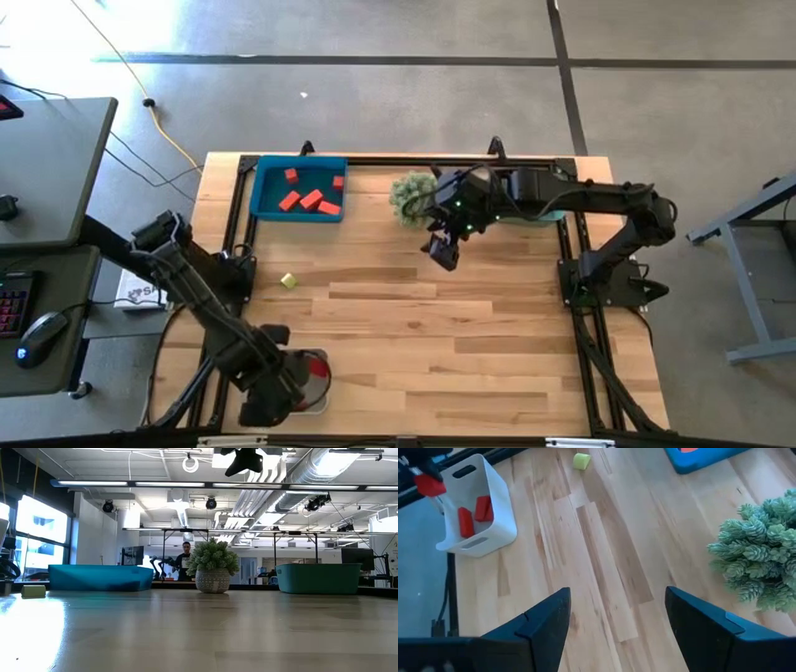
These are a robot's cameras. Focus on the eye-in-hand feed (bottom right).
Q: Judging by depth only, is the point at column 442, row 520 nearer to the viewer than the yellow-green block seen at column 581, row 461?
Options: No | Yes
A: No
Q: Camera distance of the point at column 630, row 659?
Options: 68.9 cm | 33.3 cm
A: 33.3 cm
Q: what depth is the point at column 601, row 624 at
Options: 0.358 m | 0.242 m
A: 0.358 m
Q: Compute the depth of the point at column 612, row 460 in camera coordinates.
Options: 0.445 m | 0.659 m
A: 0.445 m
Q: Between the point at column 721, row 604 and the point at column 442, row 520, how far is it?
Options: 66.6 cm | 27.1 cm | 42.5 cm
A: 66.6 cm
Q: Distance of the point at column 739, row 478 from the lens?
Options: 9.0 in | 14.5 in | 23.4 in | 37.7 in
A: 14.5 in
